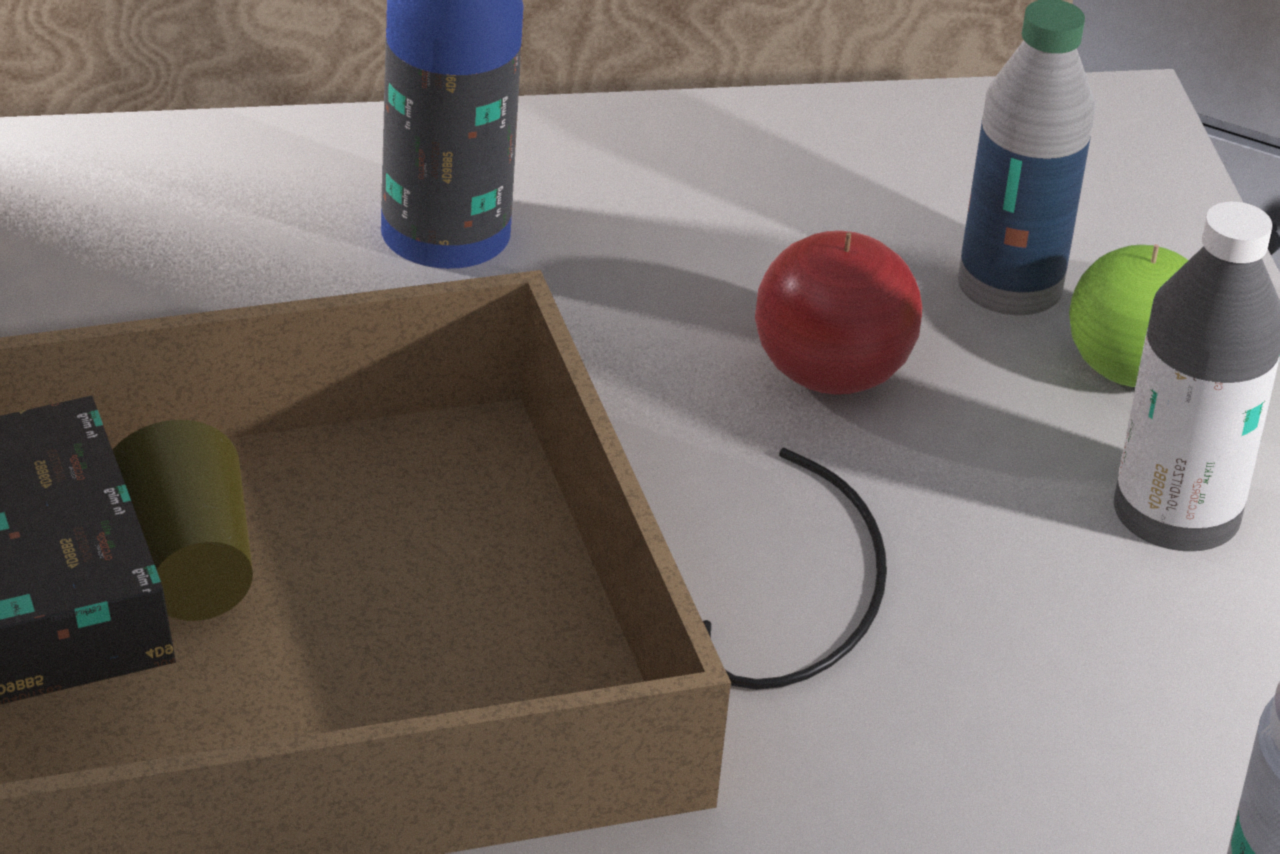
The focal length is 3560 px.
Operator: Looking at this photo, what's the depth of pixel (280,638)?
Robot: 162 cm.
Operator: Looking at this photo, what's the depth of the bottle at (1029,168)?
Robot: 180 cm.
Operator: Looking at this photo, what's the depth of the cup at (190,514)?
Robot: 159 cm.
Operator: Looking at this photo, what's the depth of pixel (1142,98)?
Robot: 203 cm.
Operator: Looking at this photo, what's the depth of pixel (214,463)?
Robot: 162 cm.
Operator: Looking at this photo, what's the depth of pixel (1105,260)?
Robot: 179 cm.
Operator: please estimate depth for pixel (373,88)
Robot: 222 cm.
